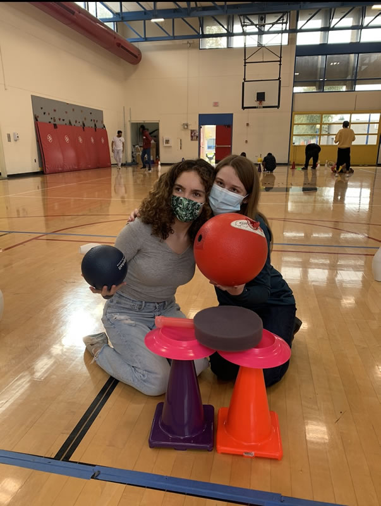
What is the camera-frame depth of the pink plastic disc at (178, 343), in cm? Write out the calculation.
Opposite edges: (149, 350), (213, 350)
Actual size parallel to the image plane ≈ 27.5 cm
Size in the image = 213 − 149 = 64 px
Focal length ≈ 370 px
Distance from the camera = focal length × actual size / size in the image = 370 × 27.5 / 64 = 159.0 cm
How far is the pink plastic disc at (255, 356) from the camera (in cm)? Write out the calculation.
Opposite edges: (217, 354), (290, 351)
Actual size parallel to the image plane ≈ 30.6 cm
Size in the image = √((290 − 217)² + (354 − 351)²) = 73 px
Distance from the camera = focal length × actual size / size in the image = 370 × 30.6 / 73 = 155.1 cm
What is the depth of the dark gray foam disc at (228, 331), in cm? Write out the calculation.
Opposite edges: (194, 328), (262, 328)
Actual size parallel to the image plane ≈ 28.4 cm
Size in the image = 262 − 194 = 68 px
Distance from the camera = focal length × actual size / size in the image = 370 × 28.4 / 68 = 154.5 cm
